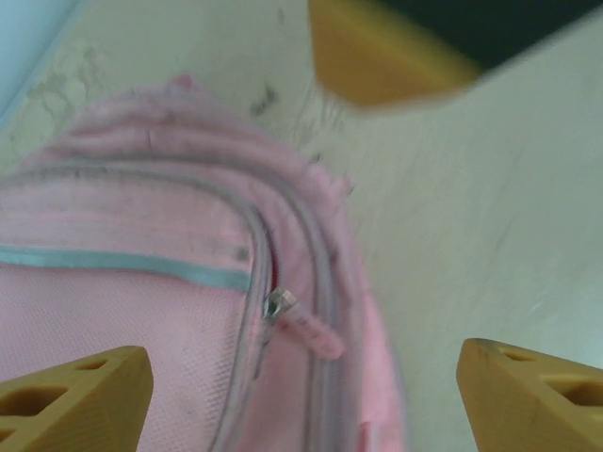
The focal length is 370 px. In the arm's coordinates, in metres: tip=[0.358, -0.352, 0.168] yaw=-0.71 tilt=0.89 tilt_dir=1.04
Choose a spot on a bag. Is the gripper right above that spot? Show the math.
Bag: at (164, 230)
Spot straight below the gripper: (337, 369)
Error right in the image ≈ -0.086 m
Error up in the image ≈ 0.068 m
Image right, in the arm's axes = (cos(yaw), sin(yaw)) = (cos(-0.71), sin(-0.71)) = (0.758, -0.652)
Image up, in the arm's axes = (-sin(yaw), cos(yaw)) = (0.652, 0.758)
Move = error right × image right + error up × image up = -0.086 × (0.758, -0.652) + 0.068 × (0.652, 0.758) = (-0.021, 0.108) m
New position = tip + move = (0.358, -0.352) + (-0.021, 0.108) = (0.337, -0.244) m
Length of the move = √((-0.021)² + 0.108²) = 0.110 m
Lined up (within 0.02 m)? 0.110 ≥ 0.02, so no
